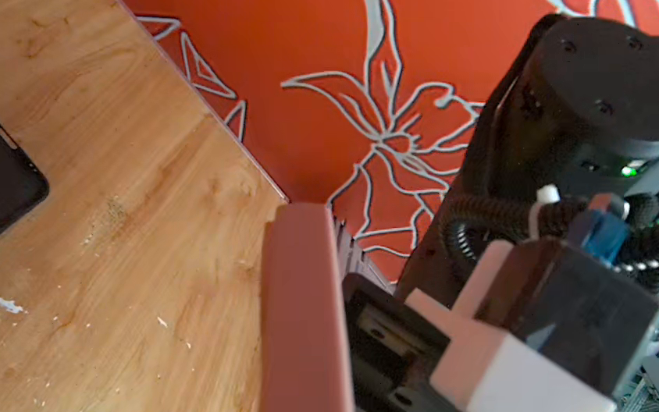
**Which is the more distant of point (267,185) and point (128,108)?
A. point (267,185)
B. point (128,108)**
A

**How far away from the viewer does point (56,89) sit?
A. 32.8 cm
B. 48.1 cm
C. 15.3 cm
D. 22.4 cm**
B

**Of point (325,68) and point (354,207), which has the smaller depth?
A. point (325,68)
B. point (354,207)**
A

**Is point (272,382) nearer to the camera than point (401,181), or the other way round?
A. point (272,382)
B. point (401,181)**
A

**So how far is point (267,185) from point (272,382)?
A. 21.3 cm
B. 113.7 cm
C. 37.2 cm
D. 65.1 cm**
D

